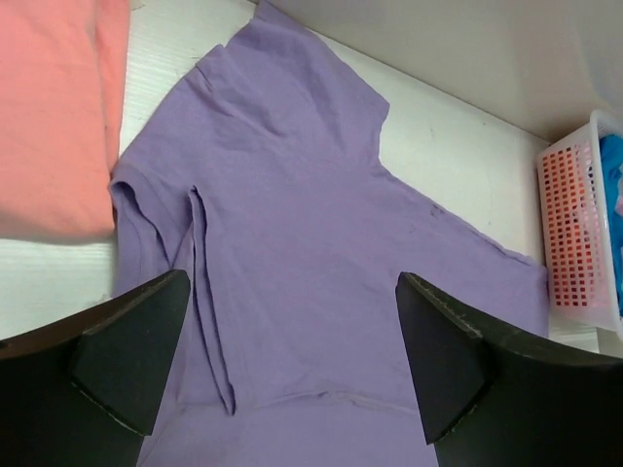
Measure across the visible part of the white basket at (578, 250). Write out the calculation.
Physical size ~ 29.7 cm
Edges: (580, 128), (580, 321)
Size in the image = 321 - 128 = 193 px
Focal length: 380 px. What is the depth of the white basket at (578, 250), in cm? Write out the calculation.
Depth = focal length * physical size / size in the image = 380 * 29.7 / 193 = 58.5 cm
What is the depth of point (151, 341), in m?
0.116
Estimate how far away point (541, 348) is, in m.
0.074
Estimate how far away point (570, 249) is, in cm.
58.3
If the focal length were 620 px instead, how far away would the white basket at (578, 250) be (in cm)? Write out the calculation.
Depth = focal length * physical size / size in the image = 620 * 29.7 / 193 = 95.4 cm
